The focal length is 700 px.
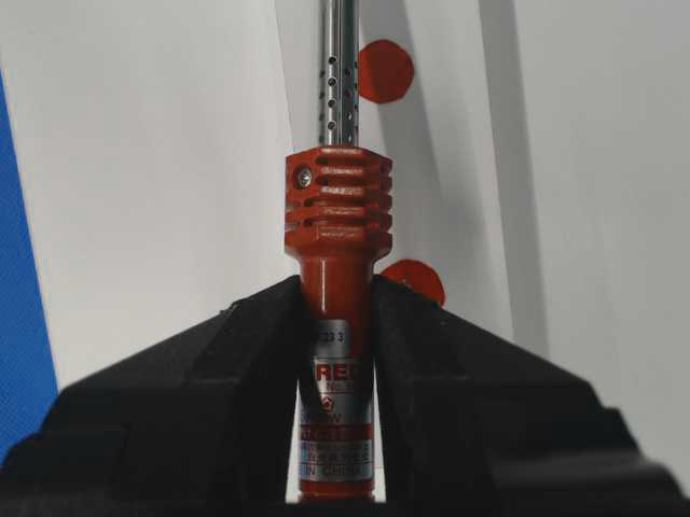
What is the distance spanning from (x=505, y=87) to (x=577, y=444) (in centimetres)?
15.0

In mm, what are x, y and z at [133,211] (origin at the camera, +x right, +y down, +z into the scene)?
(-63, -17, 213)

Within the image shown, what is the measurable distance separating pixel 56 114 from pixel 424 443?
180 millimetres

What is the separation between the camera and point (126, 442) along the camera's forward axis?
7.2 centimetres

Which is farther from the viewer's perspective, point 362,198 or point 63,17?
point 63,17

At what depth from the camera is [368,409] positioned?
14.3cm

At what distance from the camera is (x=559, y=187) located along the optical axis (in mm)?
203

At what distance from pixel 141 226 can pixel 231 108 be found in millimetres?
45

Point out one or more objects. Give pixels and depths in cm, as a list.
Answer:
- soldering iron (335,214): 14.3 cm

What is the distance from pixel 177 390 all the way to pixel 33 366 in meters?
0.16

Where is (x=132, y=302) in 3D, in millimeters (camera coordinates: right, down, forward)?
(-64, 10, 216)

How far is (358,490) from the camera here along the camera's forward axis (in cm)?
13.8

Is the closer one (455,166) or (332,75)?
(332,75)

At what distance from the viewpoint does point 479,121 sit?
0.20 metres

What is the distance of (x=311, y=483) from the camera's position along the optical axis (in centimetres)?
13.9

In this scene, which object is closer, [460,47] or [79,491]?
[79,491]

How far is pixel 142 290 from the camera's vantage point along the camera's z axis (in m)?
0.21

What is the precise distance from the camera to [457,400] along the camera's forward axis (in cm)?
7.8
